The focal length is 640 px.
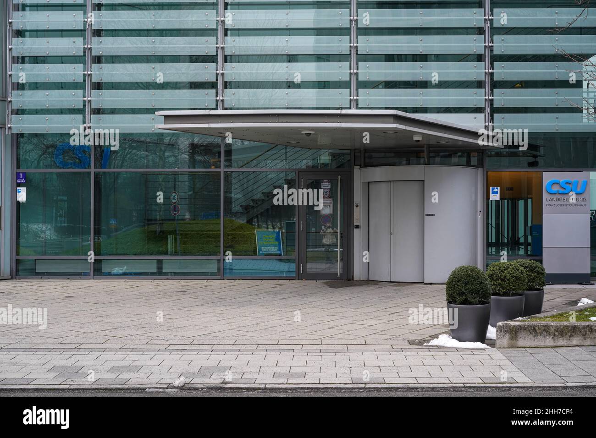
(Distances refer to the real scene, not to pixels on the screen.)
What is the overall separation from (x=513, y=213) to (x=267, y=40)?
6996 mm

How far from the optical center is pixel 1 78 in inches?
603

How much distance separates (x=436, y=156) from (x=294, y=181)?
3300mm

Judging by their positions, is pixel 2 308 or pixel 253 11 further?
pixel 253 11

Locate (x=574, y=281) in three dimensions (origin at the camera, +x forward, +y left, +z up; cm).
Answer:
(1456, -626, -141)

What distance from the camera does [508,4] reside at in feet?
48.9

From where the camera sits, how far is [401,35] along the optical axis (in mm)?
14938

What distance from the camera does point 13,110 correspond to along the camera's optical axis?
15305 millimetres

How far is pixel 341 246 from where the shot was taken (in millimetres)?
14828

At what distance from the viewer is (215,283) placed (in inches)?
578

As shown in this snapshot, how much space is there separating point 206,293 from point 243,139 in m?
3.24

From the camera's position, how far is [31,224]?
51.1 ft

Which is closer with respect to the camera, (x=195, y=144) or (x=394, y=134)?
(x=394, y=134)

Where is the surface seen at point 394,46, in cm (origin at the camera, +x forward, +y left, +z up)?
(1491, -223, 402)

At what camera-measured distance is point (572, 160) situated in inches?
582

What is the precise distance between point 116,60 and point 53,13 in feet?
6.18

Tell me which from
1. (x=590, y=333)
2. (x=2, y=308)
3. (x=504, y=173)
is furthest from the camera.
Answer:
(x=504, y=173)

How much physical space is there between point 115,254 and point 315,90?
20.2ft

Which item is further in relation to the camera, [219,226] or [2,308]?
[219,226]

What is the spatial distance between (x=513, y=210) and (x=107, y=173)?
9.63 m

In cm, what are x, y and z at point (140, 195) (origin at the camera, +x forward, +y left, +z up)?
(1540, 378, 57)

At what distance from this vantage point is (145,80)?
50.2 ft

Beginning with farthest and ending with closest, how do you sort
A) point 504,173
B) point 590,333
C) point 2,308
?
point 504,173 → point 2,308 → point 590,333
